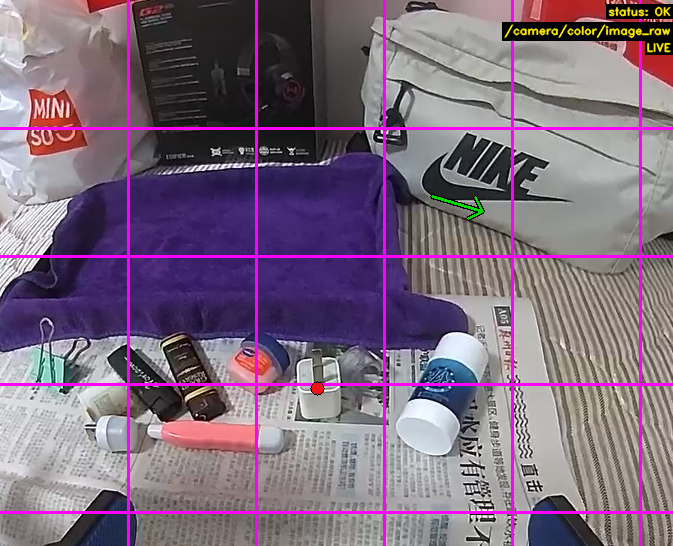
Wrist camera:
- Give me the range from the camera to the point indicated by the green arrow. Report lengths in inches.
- Roughly 17.0 inches
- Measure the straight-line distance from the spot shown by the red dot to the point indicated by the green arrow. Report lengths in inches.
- Roughly 10.2 inches
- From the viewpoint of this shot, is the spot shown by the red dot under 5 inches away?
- No
